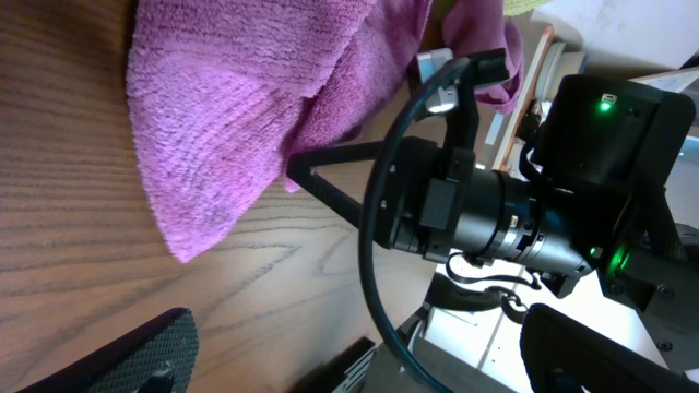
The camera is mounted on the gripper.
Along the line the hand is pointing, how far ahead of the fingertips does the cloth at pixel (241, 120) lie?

12.1 cm

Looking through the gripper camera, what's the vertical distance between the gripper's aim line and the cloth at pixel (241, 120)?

Up: 2.5 cm

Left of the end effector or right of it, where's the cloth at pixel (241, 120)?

Left

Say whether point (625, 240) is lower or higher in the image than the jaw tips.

Higher

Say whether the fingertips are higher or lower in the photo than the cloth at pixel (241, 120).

Lower

